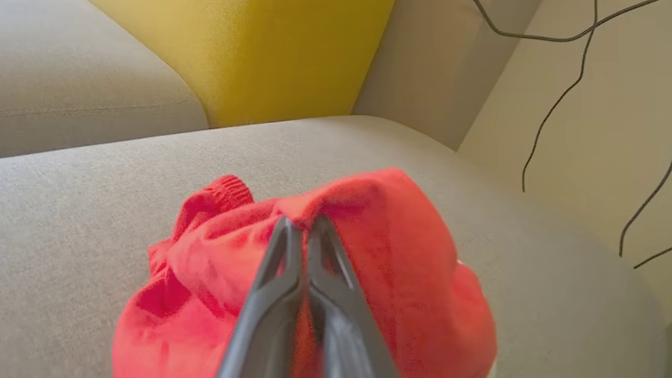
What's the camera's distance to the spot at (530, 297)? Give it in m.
It's about 0.36 m away.
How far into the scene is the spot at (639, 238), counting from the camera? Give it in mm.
Maybe 725 mm.
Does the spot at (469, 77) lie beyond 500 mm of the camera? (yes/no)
Yes.
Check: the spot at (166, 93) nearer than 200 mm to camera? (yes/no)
No.
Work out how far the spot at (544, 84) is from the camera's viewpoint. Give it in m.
It's roughly 0.82 m from the lens.
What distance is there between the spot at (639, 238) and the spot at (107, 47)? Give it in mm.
Best guess: 965 mm.
